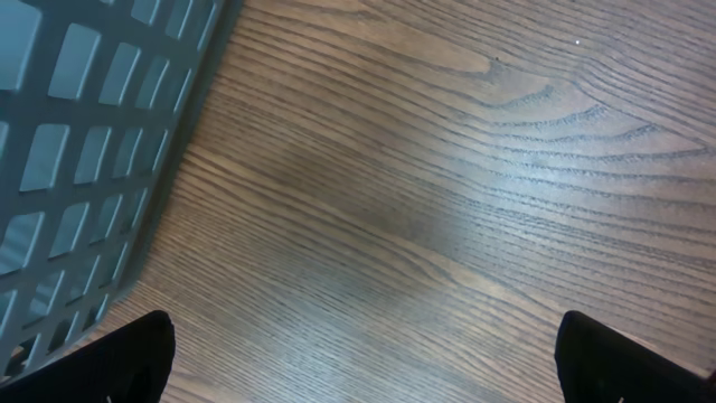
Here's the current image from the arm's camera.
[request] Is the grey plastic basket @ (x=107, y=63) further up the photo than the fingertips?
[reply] yes
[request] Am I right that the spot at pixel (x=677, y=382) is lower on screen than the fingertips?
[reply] yes
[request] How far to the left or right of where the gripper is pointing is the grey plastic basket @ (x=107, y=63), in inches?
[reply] left by 3.9
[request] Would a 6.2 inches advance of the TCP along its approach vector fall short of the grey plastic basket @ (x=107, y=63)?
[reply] no
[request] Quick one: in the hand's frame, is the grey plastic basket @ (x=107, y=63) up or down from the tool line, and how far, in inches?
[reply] up by 2.3
